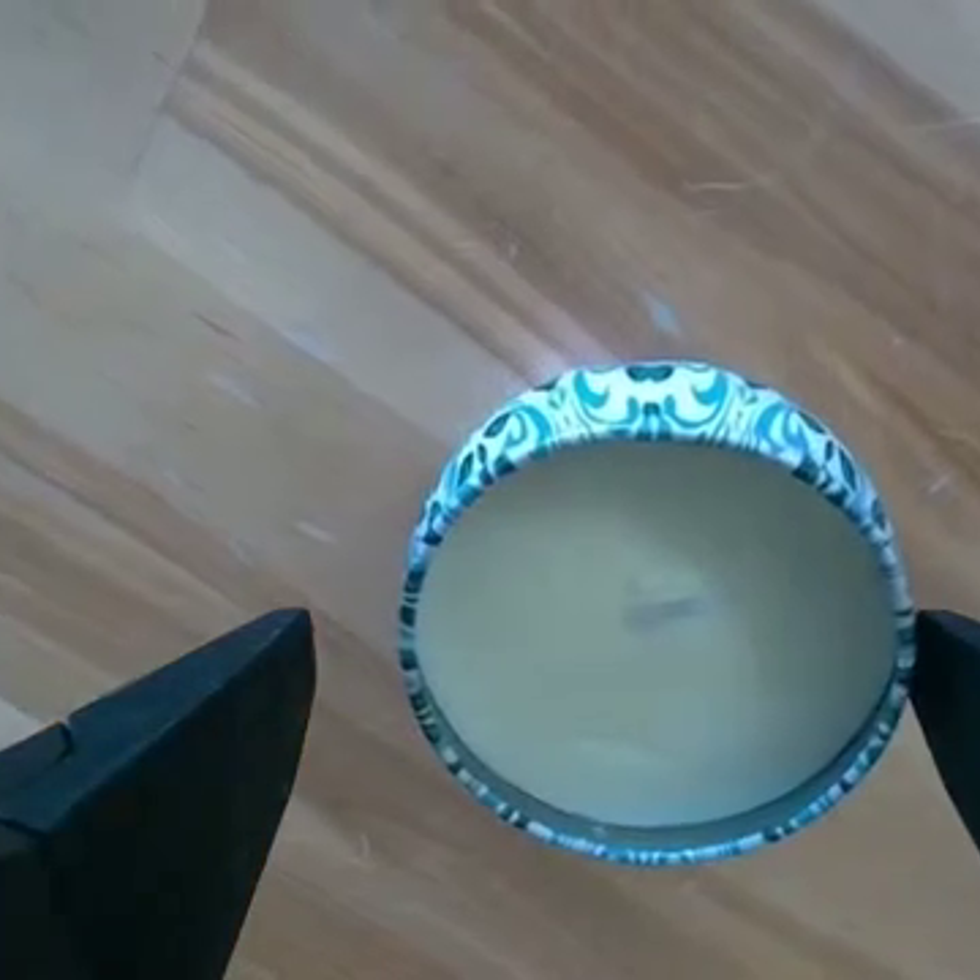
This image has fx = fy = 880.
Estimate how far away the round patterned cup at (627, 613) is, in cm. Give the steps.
Actual size ≈ 6.0 cm
Edges: (401, 613), (913, 613)
Size in pixels = 913 − 401 = 512 px
Distance = focal length × actual size ÷ size in pixels = 880 × 6.0 ÷ 512 = 10.3 cm
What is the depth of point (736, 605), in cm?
10.4
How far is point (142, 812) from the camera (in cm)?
6.8
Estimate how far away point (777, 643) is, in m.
0.105
